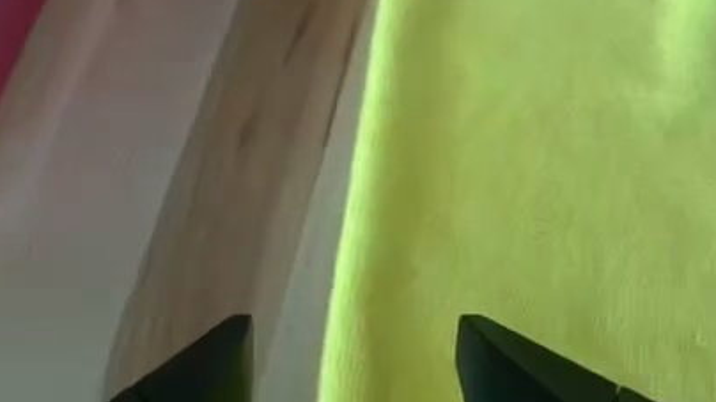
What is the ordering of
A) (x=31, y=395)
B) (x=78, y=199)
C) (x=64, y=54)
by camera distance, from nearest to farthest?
(x=31, y=395) → (x=78, y=199) → (x=64, y=54)

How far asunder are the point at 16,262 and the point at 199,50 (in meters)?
0.088

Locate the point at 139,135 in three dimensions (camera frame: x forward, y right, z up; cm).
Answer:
(17.7, -6.9, 2.1)

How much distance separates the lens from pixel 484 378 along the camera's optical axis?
93mm

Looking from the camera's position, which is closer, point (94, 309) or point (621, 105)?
point (94, 309)

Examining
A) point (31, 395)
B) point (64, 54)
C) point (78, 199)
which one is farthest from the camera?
point (64, 54)

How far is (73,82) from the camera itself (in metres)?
0.185

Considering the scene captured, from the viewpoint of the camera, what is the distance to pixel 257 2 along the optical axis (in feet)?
0.651

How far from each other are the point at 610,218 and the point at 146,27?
0.159 meters

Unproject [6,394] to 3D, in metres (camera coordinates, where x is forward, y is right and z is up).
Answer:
(0.145, -0.096, -0.052)

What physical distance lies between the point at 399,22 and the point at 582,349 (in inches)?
4.58

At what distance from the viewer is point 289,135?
0.584 feet

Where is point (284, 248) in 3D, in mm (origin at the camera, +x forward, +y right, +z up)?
(163, -21, -14)

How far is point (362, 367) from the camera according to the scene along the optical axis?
0.494 ft

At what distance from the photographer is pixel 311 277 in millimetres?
160

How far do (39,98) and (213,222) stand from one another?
0.247 ft

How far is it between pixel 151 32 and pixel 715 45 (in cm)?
18.2

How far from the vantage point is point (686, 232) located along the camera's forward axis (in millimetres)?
168

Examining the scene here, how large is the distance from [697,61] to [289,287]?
5.74 inches

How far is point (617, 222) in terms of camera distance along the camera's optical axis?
0.553ft

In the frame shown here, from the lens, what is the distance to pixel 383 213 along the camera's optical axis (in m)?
0.168

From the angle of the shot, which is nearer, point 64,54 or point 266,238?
point 266,238
